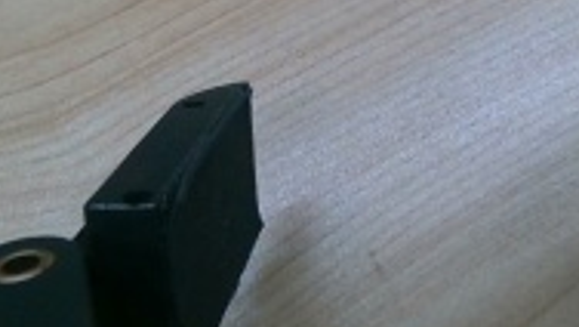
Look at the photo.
depth to point (x=361, y=38): 13 centimeters
depth to point (x=466, y=60): 13 centimeters
depth to point (x=272, y=205): 12 centimeters
